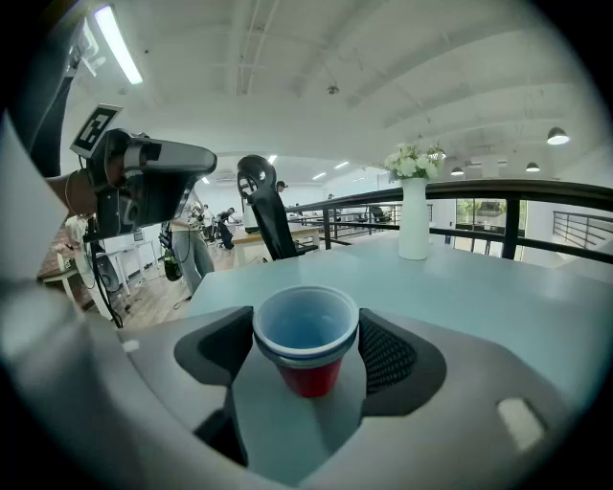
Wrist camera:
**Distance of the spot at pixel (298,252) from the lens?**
about 1076 millimeters

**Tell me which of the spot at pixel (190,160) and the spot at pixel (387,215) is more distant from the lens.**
the spot at pixel (387,215)

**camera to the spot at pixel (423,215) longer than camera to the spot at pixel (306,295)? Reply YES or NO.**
YES

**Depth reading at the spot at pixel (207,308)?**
about 242 millimeters

